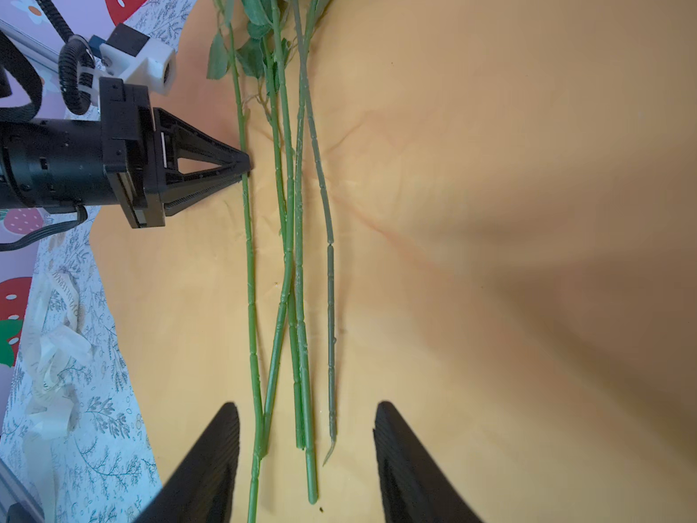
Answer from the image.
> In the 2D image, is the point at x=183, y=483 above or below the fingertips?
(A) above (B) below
B
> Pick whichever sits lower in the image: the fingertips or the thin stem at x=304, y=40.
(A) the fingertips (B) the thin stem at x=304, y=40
A
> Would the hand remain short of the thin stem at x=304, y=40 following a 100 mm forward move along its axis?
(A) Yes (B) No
A
